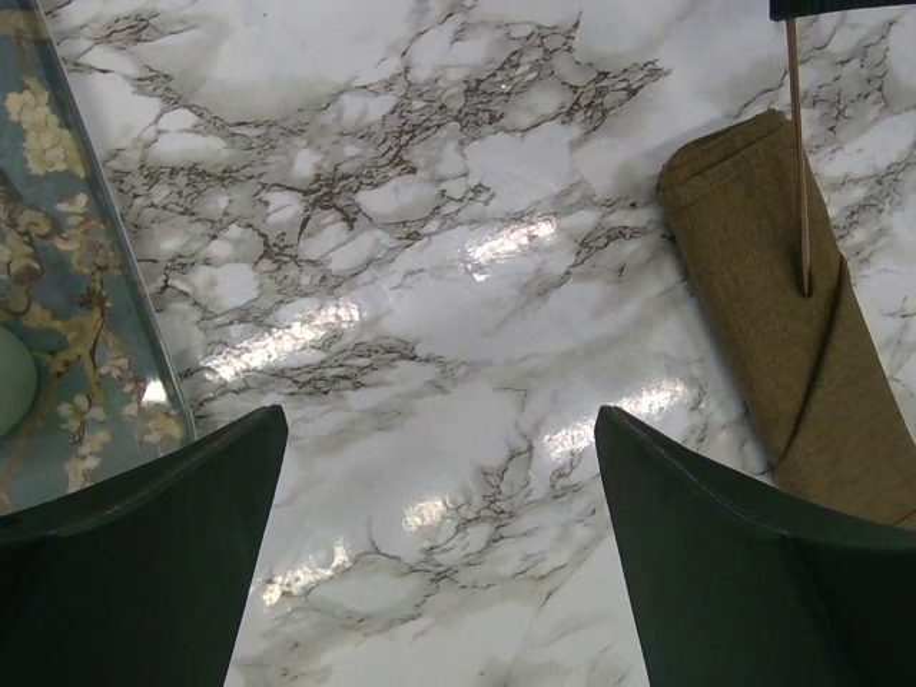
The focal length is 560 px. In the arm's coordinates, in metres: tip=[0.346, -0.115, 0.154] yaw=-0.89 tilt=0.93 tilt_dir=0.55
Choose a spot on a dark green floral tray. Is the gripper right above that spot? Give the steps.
Dark green floral tray: at (109, 411)
Spot straight below the gripper: (403, 398)
Offset right in the image ≈ -0.136 m
Offset up in the image ≈ -0.004 m
Image right, in the arm's axes = (cos(yaw), sin(yaw)) = (cos(-0.89), sin(-0.89)) = (0.629, -0.777)
Image up, in the arm's axes = (-sin(yaw), cos(yaw)) = (0.777, 0.629)
Move = offset right × image right + offset up × image up = -0.136 × (0.629, -0.777) + (-0.004) × (0.777, 0.629) = (-0.089, 0.103) m
Goal = tip + move = (0.346, -0.115) + (-0.089, 0.103) = (0.257, -0.012) m
Distance to move = √((-0.089)² + 0.103²) = 0.136 m
Lined up (within 0.02 m)? 0.136 ≥ 0.02, so no
